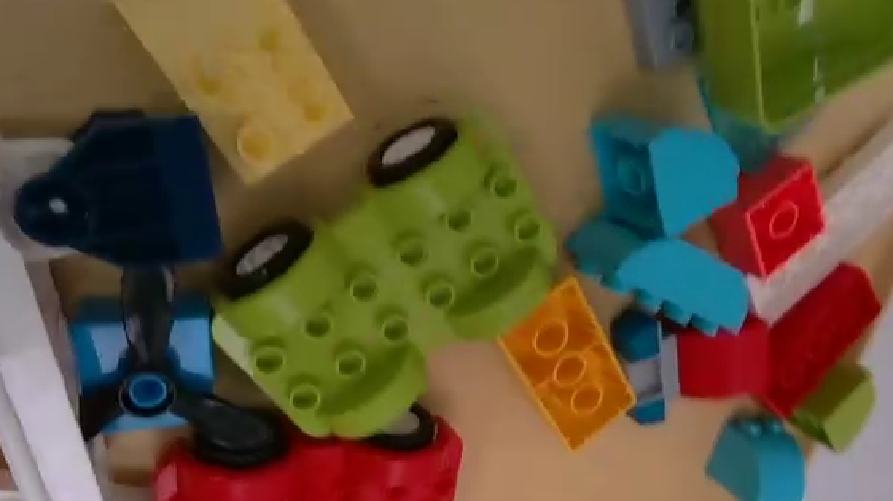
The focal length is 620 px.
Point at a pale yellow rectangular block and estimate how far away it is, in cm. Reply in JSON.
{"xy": [233, 61], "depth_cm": 14.0}
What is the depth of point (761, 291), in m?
0.246
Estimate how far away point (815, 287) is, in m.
0.258
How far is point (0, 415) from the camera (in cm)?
13.7
